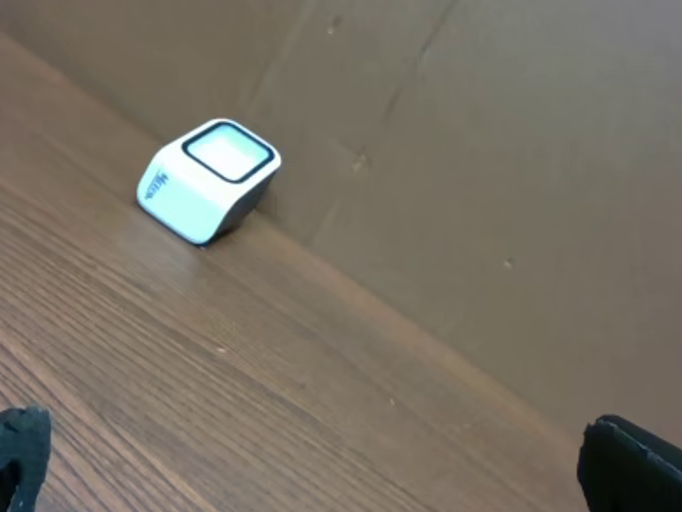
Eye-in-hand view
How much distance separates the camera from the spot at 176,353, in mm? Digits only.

399

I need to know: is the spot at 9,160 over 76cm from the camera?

Nope.

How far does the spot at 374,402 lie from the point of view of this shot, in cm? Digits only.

48.2

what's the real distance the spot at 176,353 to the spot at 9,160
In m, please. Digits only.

0.250

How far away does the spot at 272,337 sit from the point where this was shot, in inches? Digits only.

18.9

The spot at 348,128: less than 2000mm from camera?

Yep.

